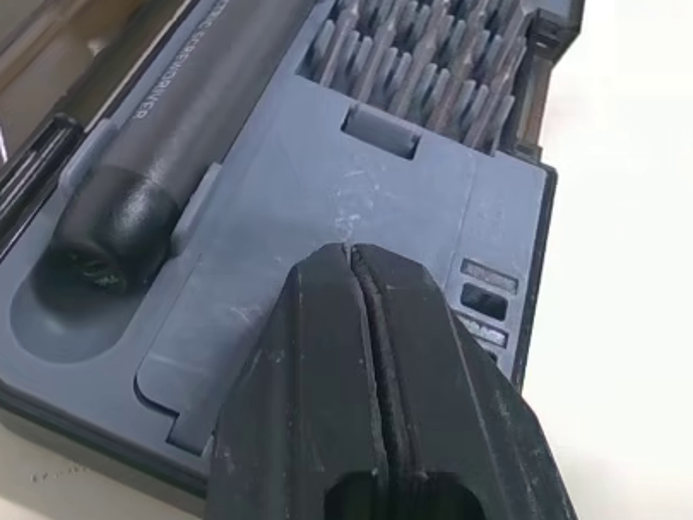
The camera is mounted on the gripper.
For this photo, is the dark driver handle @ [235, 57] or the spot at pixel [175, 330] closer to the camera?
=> The spot at pixel [175, 330].
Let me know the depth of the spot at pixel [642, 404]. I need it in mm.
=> Approx. 125 mm.
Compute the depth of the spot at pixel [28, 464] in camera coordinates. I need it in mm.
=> Approx. 93 mm.
